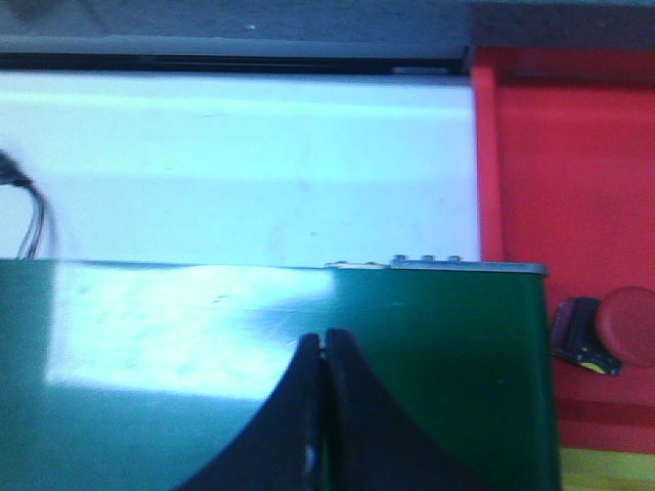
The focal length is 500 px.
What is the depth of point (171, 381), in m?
0.244
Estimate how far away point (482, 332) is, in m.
0.245
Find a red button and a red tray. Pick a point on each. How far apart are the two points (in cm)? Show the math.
Red button: at (626, 312), depth: about 24.0 cm
Red tray: at (567, 117), depth: about 34.2 cm
Offset across the image: about 11.8 cm
Depth offset = 34.2 - 24.0 = 10.2 cm
Distance = sqrt(offset across the image^2 + depth offset^2) = sqrt(11.8^2 + 10.2^2) = 15.6 cm
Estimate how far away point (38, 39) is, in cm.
33.8
